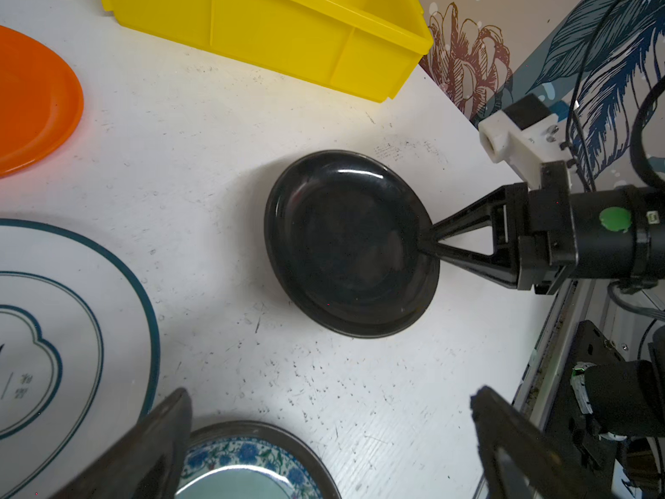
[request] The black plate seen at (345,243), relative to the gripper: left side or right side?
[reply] right
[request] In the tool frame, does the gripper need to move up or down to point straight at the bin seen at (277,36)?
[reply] up
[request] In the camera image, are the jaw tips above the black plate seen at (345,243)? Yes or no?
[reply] No
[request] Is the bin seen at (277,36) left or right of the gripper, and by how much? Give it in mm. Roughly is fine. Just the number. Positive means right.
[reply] -60
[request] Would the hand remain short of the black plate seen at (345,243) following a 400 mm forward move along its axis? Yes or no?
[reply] No
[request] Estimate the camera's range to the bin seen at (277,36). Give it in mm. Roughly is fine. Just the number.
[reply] 326
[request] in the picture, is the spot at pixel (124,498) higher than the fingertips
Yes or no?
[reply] No
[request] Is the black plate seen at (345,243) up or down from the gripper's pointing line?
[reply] down
